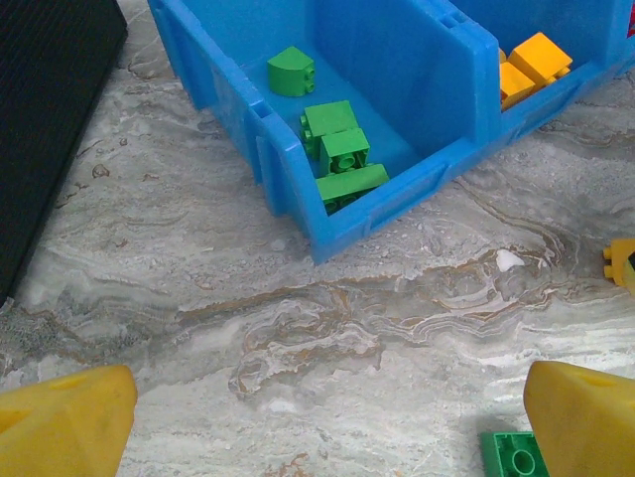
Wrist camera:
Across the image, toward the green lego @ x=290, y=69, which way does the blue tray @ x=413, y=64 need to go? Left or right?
left
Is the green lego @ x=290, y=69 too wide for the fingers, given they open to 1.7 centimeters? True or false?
true
